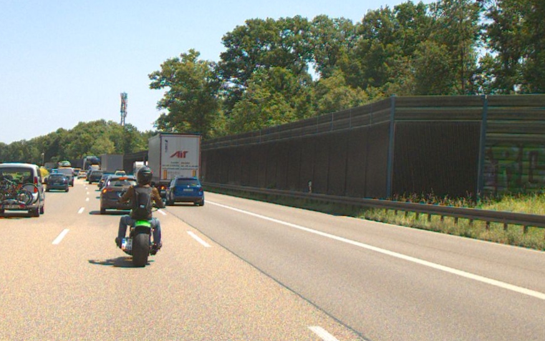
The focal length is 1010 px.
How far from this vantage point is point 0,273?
49.5ft

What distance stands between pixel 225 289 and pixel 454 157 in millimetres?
29544

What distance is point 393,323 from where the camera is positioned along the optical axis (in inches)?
433

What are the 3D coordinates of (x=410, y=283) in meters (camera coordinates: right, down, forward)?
(2.01, 1.58, 15.14)

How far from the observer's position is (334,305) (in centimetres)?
1233

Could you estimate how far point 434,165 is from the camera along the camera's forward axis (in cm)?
4255

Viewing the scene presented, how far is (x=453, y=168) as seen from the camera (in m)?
42.2

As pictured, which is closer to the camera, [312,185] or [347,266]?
[347,266]

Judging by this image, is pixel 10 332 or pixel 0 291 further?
pixel 0 291

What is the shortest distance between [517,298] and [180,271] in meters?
5.22

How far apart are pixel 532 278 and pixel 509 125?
82.9ft

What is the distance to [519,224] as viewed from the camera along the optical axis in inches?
1107

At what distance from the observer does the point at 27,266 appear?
53.5 ft

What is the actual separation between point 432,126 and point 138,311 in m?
32.7

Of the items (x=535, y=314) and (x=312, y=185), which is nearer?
(x=535, y=314)

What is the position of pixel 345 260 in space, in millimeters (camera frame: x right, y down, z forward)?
(1335, 1600, 19063)

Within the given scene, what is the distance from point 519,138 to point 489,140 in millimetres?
1480

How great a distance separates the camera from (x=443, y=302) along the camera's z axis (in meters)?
13.0

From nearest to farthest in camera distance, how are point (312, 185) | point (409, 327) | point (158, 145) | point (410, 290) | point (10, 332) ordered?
point (10, 332), point (409, 327), point (410, 290), point (312, 185), point (158, 145)

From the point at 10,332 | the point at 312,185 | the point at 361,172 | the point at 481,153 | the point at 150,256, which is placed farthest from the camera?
the point at 312,185

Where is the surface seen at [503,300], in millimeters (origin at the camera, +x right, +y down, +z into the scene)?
(2900, 1573, 13174)

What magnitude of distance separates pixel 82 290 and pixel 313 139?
47391mm

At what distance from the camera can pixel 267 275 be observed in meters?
15.9
